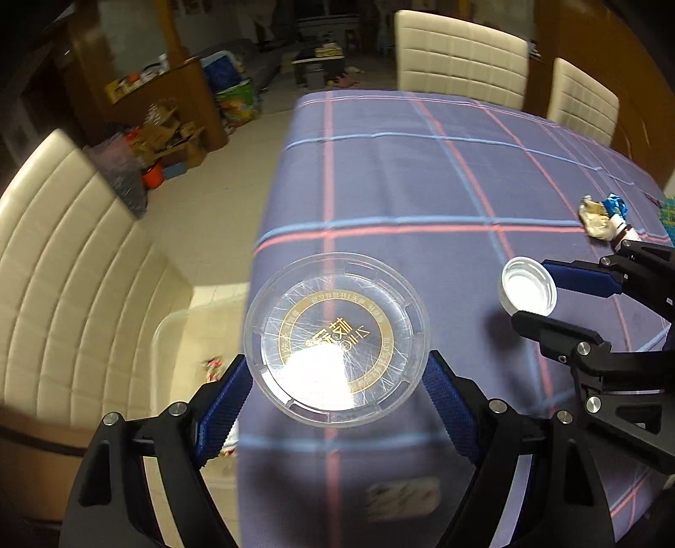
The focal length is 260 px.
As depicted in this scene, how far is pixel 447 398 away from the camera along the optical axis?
85mm

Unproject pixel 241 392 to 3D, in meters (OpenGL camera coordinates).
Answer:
(-0.041, -0.046, -0.100)

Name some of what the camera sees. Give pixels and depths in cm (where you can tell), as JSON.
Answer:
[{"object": "clear lid", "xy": [336, 339]}, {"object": "tablecloth", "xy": [422, 177], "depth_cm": 25.0}]

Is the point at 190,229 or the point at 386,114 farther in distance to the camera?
the point at 190,229

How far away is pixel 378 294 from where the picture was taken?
137 mm

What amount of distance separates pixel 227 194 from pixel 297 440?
1648mm

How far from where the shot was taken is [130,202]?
4.665 feet

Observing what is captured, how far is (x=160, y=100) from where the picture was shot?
1280mm

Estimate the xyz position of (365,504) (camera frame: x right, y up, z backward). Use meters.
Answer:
(0.017, -0.133, -0.115)

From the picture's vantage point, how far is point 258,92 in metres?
2.432

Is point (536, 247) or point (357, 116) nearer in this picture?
point (536, 247)

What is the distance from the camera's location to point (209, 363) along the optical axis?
1.451 feet

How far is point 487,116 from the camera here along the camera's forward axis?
0.344 meters

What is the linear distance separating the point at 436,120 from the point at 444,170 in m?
0.150

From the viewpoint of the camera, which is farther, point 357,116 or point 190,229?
point 190,229

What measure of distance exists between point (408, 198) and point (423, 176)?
0.045 metres

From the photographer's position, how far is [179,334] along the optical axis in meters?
0.387

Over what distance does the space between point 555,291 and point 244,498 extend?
9.43 inches
